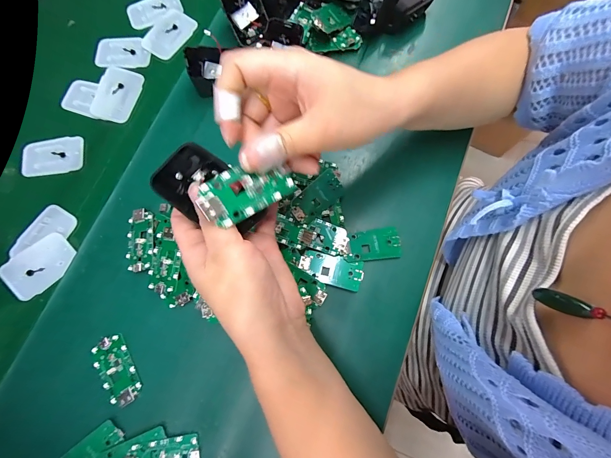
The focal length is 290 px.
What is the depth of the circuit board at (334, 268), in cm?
29.5
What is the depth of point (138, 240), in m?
0.301
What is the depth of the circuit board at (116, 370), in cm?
27.9
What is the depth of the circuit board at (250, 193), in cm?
18.6
